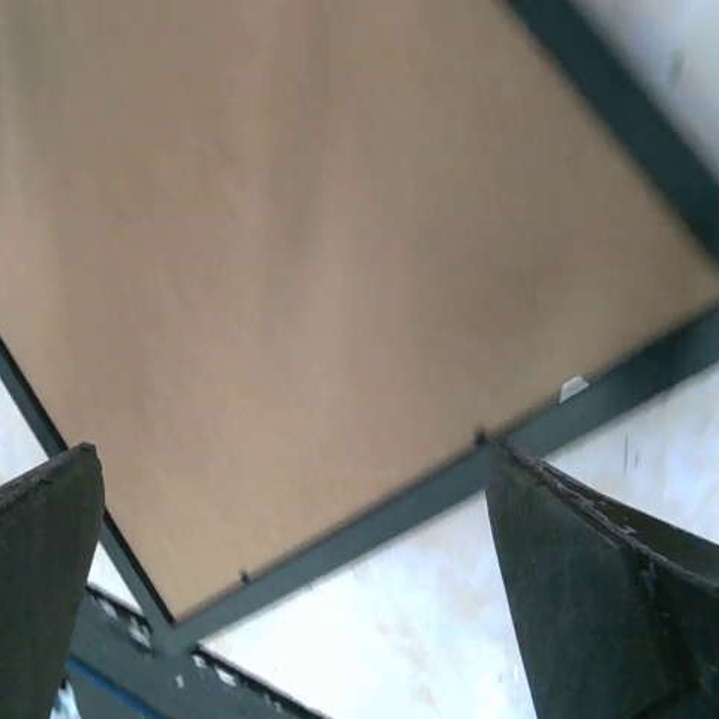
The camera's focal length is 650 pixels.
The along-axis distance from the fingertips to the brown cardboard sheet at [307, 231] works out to 12.8 centimeters.
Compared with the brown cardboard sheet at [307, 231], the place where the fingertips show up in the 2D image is lower.
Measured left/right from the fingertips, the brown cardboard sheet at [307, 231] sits 0.3 centimeters to the right.
